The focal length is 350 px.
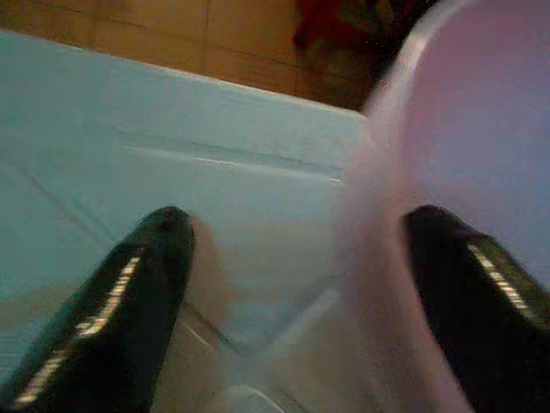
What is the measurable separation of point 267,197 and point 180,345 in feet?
0.170

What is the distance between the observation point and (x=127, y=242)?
0.245 feet

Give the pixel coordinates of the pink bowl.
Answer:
(447, 128)

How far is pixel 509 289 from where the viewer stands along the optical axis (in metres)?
0.063

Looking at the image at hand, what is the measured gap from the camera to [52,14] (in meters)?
0.862

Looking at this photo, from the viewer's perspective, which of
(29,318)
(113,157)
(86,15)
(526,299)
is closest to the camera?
(526,299)

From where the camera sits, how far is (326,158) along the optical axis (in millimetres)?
125

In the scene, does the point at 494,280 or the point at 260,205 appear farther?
the point at 260,205

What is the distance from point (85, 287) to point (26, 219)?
0.133ft

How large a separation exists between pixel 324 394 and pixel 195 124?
0.094 meters

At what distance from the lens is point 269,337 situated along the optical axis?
0.104 metres

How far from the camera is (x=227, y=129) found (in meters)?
0.119

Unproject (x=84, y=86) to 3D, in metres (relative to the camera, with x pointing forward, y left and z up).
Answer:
(0.105, 0.058, 0.035)

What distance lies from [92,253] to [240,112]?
66 millimetres

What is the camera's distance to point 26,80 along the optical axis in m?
0.100

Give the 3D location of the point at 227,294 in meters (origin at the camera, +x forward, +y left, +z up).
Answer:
(0.103, 0.014, -0.028)

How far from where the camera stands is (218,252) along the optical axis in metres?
0.107

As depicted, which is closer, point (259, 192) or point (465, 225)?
point (465, 225)
